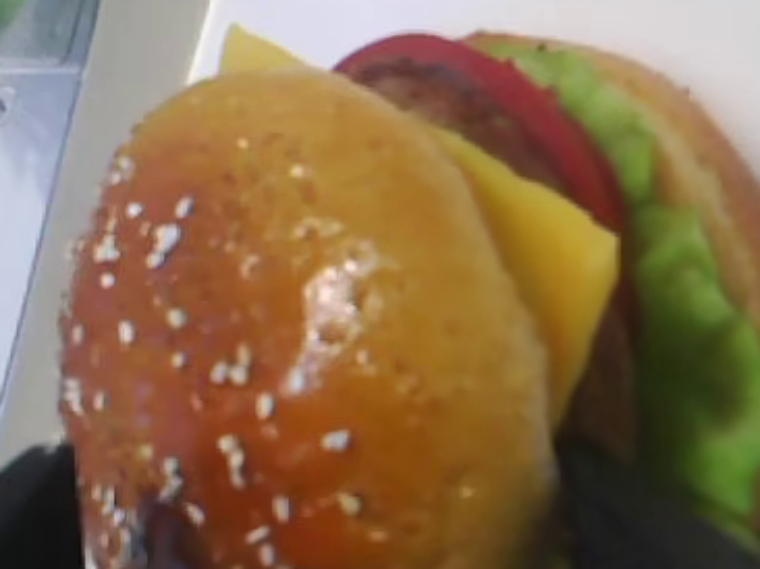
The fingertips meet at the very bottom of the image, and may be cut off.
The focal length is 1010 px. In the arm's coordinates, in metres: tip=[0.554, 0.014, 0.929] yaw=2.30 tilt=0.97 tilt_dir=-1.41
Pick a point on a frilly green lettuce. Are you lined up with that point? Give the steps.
Frilly green lettuce: pixel (711, 389)
Where the gripper would land if it went straight down: (305, 553)
Gap right in the image ≈ 0.028 m
Gap up in the image ≈ 0.019 m
Image right, in the arm's axes = (cos(yaw), sin(yaw)) = (cos(2.30), sin(2.30)) = (-0.666, 0.746)
Image up, in the arm's axes = (-sin(yaw), cos(yaw)) = (-0.746, -0.666)
Move = gap right × image right + gap up × image up = 0.028 × (-0.666, 0.746) + 0.019 × (-0.746, -0.666) = (-0.033, 0.008) m
Goal = tip + move = (0.554, 0.014) + (-0.033, 0.008) = (0.521, 0.022) m
Length of the move = √((-0.033)² + 0.008²) = 0.034 m
Lined up (within 0.02 m)? 0.034 ≥ 0.02, so no
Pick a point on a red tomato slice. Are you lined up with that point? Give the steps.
Red tomato slice: pixel (503, 98)
Where the gripper would land if it went straight down: (305, 553)
Gap right in the image ≈ 0.015 m
Gap up in the image ≈ 0.055 m
Image right, in the arm's axes = (cos(yaw), sin(yaw)) = (cos(2.30), sin(2.30)) = (-0.666, 0.746)
Image up, in the arm's axes = (-sin(yaw), cos(yaw)) = (-0.746, -0.666)
Move = gap right × image right + gap up × image up = 0.015 × (-0.666, 0.746) + 0.055 × (-0.746, -0.666) = (-0.051, -0.025) m
Goal = tip + move = (0.554, 0.014) + (-0.051, -0.025) = (0.503, -0.011) m
Length of the move = √((-0.051)² + (-0.025)²) = 0.057 m
Lined up (within 0.02 m)? 0.057 ≥ 0.02, so no
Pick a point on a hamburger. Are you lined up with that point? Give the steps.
Hamburger: pixel (316, 430)
Where the gripper would land if it went straight down: (305, 553)
Gap right in the image ≈ 0.025 m
Gap up in the image ≈ 0.015 m
Image right, in the arm's axes = (cos(yaw), sin(yaw)) = (cos(2.30), sin(2.30)) = (-0.666, 0.746)
Image up, in the arm's axes = (-sin(yaw), cos(yaw)) = (-0.746, -0.666)
Move = gap right × image right + gap up × image up = 0.025 × (-0.666, 0.746) + 0.015 × (-0.746, -0.666) = (-0.028, 0.009) m
Goal = tip + move = (0.554, 0.014) + (-0.028, 0.009) = (0.526, 0.023) m
Length of the move = √((-0.028)² + 0.009²) = 0.029 m
Lined up (within 0.02 m)? 0.029 ≥ 0.02, so no
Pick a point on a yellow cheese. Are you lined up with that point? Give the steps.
Yellow cheese: pixel (545, 264)
Where the gripper would land if it went straight down: (305, 553)
Gap right in the image ≈ 0.030 m
Gap up in the image ≈ 0.032 m
Image right, in the arm's axes = (cos(yaw), sin(yaw)) = (cos(2.30), sin(2.30)) = (-0.666, 0.746)
Image up, in the arm's axes = (-sin(yaw), cos(yaw)) = (-0.746, -0.666)
Move = gap right × image right + gap up × image up = 0.030 × (-0.666, 0.746) + 0.032 × (-0.746, -0.666) = (-0.044, 0.001) m
Goal = tip + move = (0.554, 0.014) + (-0.044, 0.001) = (0.510, 0.015) m
Length of the move = √((-0.044)² + 0.001²) = 0.044 m
Lined up (within 0.02 m)? 0.044 ≥ 0.02, so no
